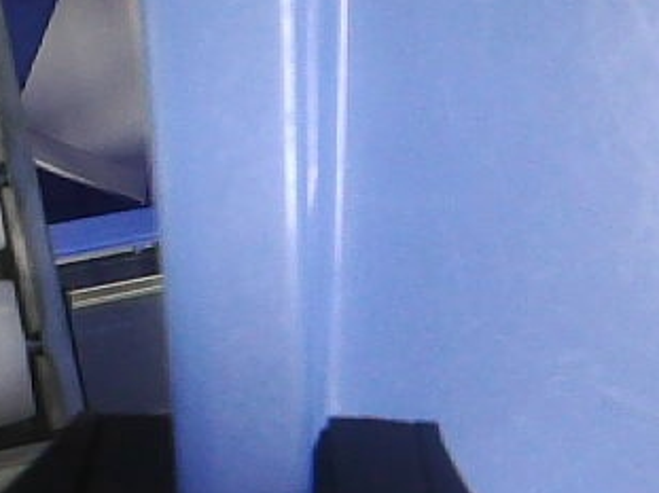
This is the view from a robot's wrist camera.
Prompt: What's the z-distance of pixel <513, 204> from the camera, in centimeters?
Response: Approx. 16.1 centimeters.

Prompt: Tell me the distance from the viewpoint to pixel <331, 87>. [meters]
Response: Approx. 0.152 meters.

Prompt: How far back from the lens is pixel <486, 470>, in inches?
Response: Approx. 7.0 inches.

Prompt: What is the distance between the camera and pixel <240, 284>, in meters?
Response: Approx. 0.093 meters.

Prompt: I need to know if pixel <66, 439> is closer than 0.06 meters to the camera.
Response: Nope.

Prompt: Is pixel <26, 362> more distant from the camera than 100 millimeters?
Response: Yep.

